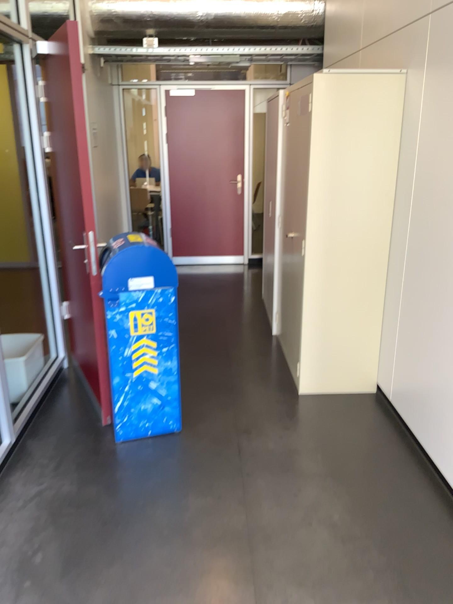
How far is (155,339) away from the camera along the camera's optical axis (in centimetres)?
262

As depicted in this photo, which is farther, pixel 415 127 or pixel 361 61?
pixel 361 61

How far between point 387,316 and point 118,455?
5.66ft

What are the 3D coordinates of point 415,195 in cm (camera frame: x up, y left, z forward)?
(51, -97, 259)

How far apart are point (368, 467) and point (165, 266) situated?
1439mm

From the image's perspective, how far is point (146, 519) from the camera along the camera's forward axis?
220 cm

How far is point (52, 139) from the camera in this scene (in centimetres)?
318

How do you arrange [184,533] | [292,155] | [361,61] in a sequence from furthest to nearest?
1. [361,61]
2. [292,155]
3. [184,533]

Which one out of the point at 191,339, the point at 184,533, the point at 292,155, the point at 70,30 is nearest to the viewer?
the point at 184,533

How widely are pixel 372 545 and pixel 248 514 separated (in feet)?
1.75

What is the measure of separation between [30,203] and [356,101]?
2.02 metres

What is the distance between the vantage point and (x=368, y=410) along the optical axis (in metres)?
3.08

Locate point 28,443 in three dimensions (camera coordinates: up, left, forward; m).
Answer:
(-0.80, 1.07, 2.74)

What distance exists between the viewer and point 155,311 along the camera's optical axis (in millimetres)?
2566

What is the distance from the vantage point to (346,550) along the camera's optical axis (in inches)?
80.1

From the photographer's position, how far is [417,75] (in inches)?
97.0

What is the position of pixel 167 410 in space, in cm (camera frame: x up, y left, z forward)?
(-63, 32, 278)

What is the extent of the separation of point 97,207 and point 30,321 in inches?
42.4

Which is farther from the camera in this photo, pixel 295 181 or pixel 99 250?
pixel 295 181

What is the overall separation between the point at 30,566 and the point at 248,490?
965mm

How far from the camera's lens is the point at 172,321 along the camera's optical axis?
2629mm

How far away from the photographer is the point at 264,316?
470 centimetres

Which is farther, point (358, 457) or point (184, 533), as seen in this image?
point (358, 457)
